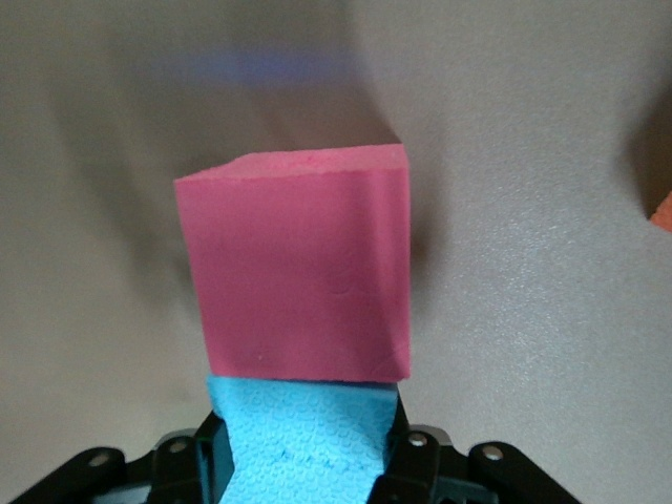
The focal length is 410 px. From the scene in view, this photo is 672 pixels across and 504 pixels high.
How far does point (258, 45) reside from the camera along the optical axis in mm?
146

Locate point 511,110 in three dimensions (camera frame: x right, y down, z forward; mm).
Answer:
(60, -50, 140)

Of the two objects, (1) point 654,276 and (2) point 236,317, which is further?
(1) point 654,276

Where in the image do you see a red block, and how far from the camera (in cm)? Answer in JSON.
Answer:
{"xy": [299, 267], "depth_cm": 10.5}

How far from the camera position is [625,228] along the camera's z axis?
0.481 ft

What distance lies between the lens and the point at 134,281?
0.187 m

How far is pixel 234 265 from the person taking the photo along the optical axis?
10.7 cm

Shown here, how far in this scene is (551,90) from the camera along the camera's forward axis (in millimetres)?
136

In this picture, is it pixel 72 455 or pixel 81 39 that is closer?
pixel 81 39

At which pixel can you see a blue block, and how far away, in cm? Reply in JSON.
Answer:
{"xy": [303, 445], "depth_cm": 12.3}

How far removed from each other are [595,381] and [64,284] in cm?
24.4

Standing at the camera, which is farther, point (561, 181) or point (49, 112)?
point (49, 112)

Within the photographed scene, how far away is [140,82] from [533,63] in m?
0.145

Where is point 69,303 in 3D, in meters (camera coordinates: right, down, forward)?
(-0.132, 0.025, 0.197)

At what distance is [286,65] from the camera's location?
0.147 metres

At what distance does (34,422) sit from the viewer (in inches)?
8.98

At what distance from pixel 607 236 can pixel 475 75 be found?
7.7 cm

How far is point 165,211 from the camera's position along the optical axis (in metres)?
0.174

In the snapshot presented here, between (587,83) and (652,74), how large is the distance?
0.019 metres
